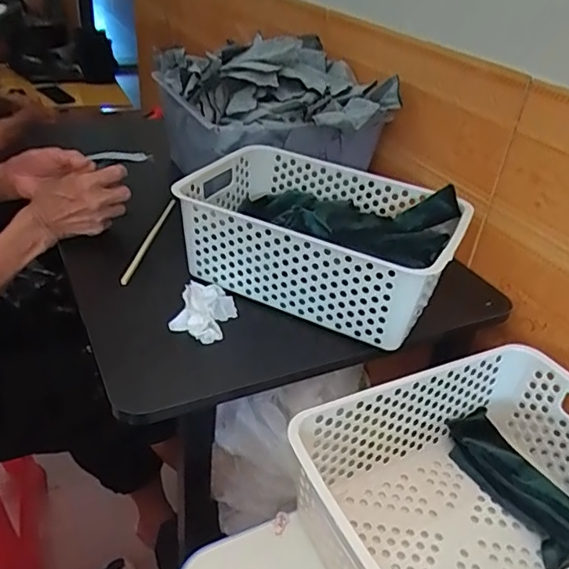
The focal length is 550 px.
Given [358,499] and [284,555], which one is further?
[358,499]

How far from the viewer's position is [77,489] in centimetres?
136.6

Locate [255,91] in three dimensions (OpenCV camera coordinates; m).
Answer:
(-0.048, -0.327, 0.932)

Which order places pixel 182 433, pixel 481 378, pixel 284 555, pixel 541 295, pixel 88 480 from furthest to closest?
pixel 88 480, pixel 182 433, pixel 541 295, pixel 481 378, pixel 284 555

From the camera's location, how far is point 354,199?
773mm

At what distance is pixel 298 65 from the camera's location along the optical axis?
1014 mm

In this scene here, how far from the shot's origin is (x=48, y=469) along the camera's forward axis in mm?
1326

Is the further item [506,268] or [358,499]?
[506,268]

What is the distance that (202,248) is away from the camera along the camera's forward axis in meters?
0.659

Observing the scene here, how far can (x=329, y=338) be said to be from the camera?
61.9cm

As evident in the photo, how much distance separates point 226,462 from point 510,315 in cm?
42.1

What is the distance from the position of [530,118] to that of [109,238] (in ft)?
1.892

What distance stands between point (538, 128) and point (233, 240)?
15.89 inches

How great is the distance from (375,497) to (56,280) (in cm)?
121.4

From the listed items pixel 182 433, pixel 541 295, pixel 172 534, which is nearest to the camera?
pixel 541 295

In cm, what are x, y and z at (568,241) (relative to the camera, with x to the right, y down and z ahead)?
(34.9, -5.3, 67.6)

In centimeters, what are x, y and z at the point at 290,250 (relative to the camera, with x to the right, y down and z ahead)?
(0.6, -3.7, 59.5)

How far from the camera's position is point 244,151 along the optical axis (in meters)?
0.798

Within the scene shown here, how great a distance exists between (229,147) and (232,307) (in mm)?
313

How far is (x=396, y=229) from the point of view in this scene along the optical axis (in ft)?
2.211

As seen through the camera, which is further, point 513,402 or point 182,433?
point 182,433

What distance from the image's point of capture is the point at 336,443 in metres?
0.536

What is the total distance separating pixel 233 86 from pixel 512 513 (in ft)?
2.507
